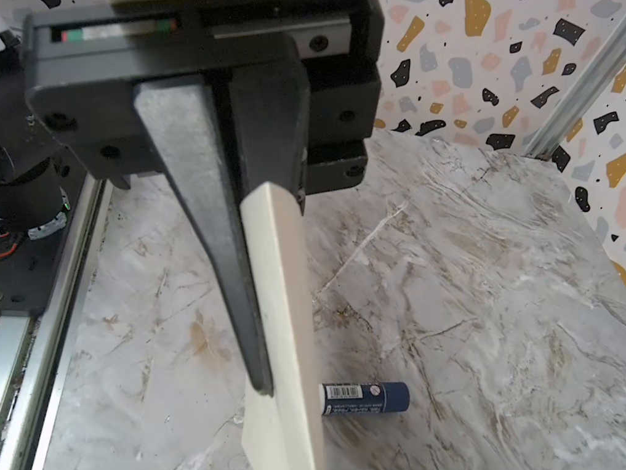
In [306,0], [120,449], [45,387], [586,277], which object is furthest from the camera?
[586,277]

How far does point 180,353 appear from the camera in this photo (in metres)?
0.365

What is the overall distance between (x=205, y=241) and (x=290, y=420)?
0.154 feet

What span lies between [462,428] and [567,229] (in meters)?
0.410

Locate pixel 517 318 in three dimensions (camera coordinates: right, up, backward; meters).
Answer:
(0.255, -0.098, -0.496)

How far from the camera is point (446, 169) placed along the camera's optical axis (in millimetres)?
655

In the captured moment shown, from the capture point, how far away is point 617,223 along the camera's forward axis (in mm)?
647

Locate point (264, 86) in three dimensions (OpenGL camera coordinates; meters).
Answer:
(-0.013, 0.036, -0.116)

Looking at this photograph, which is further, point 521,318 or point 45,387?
point 521,318

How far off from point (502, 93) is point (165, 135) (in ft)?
2.467

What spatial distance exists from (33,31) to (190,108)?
4.9 centimetres

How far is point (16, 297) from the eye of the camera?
1.160 feet

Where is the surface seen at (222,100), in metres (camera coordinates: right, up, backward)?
(-0.025, 0.034, -0.121)

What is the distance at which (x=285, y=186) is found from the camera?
4.33 inches

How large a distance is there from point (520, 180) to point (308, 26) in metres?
0.667

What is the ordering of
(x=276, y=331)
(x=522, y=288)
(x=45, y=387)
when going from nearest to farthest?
(x=276, y=331)
(x=45, y=387)
(x=522, y=288)

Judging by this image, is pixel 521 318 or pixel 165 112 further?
pixel 521 318

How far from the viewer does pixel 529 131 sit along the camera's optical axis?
0.791m

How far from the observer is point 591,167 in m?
0.709

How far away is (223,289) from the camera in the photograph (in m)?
0.108

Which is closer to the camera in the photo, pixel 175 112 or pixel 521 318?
pixel 175 112

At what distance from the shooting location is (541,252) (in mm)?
590

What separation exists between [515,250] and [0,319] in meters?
0.590
